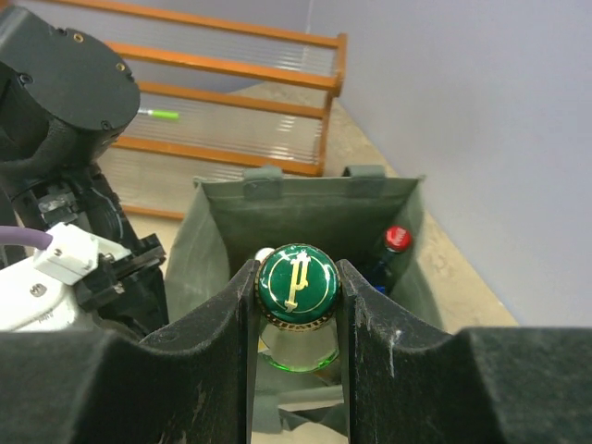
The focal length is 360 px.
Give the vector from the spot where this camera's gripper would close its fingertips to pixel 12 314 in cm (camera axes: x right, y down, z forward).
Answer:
(-12.3, 2.2, 0.4)

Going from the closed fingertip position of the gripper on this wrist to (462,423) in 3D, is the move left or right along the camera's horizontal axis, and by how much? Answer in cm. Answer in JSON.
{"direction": "right", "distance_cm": 2.0}

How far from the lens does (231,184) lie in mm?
382

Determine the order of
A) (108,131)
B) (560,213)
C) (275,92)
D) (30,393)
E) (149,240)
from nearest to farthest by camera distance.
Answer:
(30,393) < (108,131) < (149,240) < (560,213) < (275,92)

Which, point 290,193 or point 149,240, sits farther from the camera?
point 290,193

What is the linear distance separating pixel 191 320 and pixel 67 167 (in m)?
0.178

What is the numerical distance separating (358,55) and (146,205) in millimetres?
530

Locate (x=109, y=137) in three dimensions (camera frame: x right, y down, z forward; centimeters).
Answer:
(-10.3, -4.8, 19.3)

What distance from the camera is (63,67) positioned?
17.5cm

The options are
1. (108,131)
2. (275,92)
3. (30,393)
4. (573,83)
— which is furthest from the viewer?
(275,92)

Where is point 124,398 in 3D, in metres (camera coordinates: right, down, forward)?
(-0.021, 0.020, 0.042)

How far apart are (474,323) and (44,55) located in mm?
693

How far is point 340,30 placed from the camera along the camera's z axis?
2.560 feet

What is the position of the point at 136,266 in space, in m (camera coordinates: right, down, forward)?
(-0.105, 0.025, 0.230)

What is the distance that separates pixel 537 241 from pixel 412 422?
0.619 metres

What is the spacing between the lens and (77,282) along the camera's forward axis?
0.561 feet

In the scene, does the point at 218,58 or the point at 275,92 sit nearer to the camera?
the point at 218,58

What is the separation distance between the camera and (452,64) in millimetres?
576

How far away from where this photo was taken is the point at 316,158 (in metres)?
0.590

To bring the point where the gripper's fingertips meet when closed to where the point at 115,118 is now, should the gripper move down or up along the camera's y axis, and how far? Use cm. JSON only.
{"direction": "up", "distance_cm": 7.2}

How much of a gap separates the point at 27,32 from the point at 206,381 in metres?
0.190

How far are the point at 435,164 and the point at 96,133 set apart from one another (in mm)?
629

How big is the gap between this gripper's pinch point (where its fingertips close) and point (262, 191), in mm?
256

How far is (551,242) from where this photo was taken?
1.796ft

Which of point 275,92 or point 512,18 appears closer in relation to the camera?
point 512,18

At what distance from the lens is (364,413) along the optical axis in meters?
0.088

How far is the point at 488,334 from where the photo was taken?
0.118 feet
